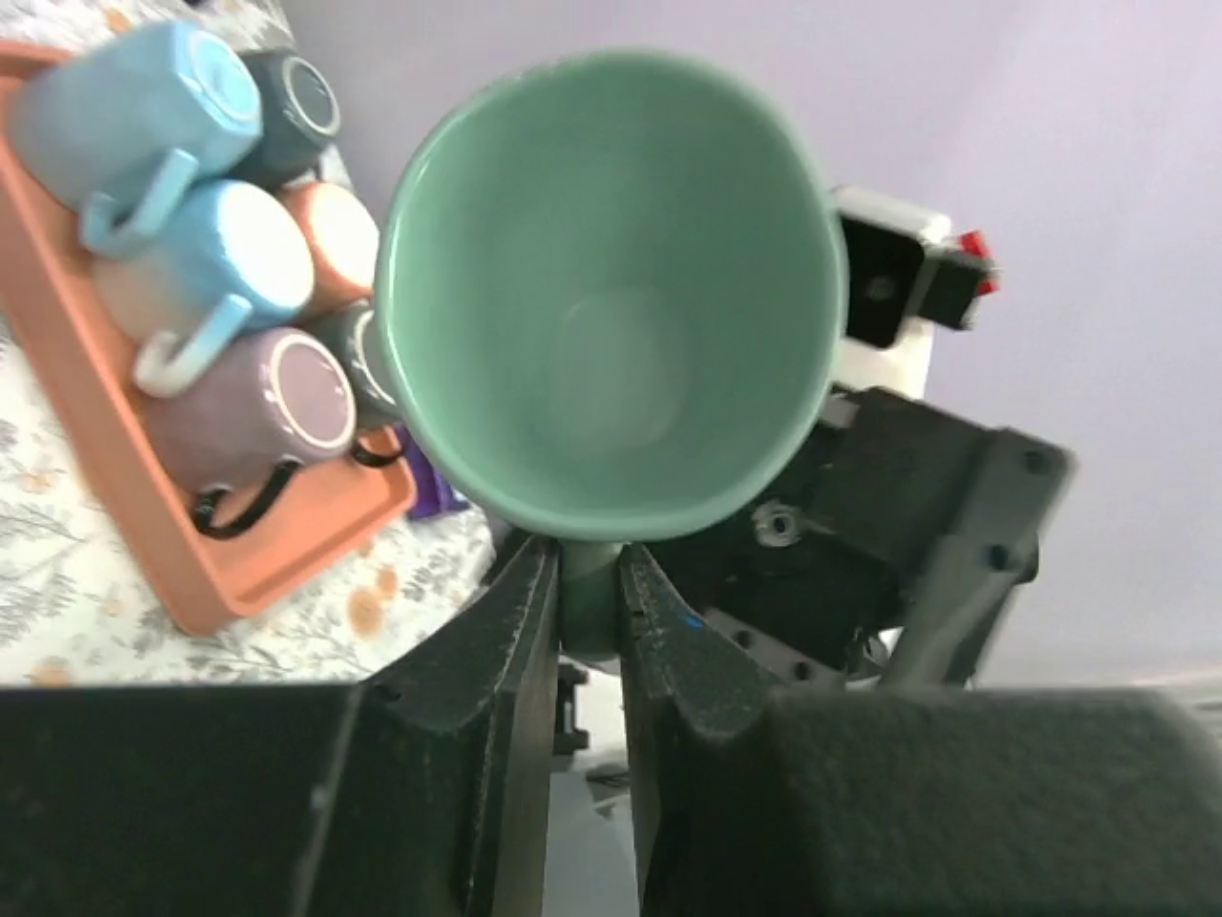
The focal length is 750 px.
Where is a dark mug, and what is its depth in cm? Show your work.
Position in the image: (298, 100)
Endpoints: (281, 185), (292, 50)
Apparent size = sqrt((292 - 281)^2 + (185 - 50)^2) = 135 px
True size: about 8.1 cm
Depth = focal length * true size / apparent size = 750 * 8.1 / 135 = 45.0 cm
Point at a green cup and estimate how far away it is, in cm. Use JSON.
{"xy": [613, 272], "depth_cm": 18.4}
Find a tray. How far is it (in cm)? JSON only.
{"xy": [210, 583], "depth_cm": 42.1}
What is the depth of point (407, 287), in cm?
13.9
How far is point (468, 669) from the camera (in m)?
0.083
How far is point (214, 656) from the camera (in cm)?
45.5
